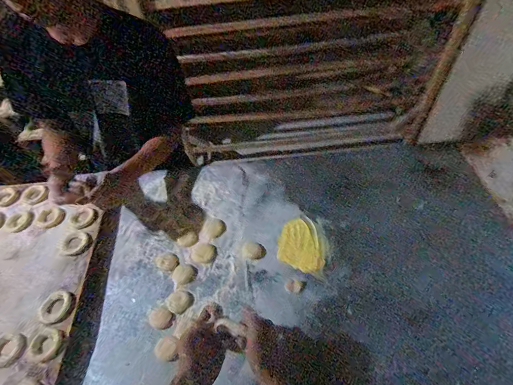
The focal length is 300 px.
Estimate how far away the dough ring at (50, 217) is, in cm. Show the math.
Edge pixels: (35, 221), (65, 212)
Physical span: about 8.4 cm
Span in the image = sqrt((65 - 35)^2 + (221 - 212)^2) = 31 px
Distance = focal length * physical span / span in the image = 300 * 8.4 / 31 = 81.3 cm
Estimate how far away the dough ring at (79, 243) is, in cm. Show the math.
Edge pixels: (60, 253), (93, 240)
Physical span: about 8.9 cm
Span in the image = sqrt((93 - 60)^2 + (253 - 240)^2) = 35 px
Distance = focal length * physical span / span in the image = 300 * 8.9 / 35 = 76.3 cm
